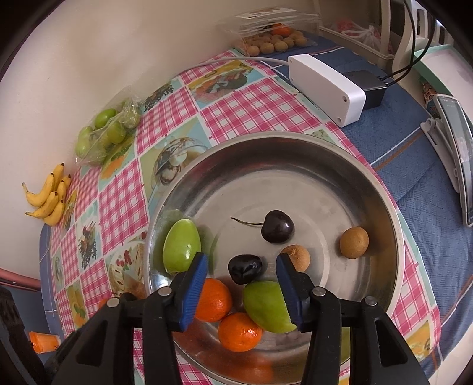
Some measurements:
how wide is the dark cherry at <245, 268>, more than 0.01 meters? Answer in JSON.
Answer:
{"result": true}
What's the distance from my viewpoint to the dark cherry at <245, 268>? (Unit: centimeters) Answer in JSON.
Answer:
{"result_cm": 13.9}
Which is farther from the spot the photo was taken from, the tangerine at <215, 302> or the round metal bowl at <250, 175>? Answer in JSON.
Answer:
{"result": "round metal bowl"}
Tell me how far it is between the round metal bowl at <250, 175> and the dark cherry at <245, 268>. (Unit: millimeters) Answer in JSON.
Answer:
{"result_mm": 93}
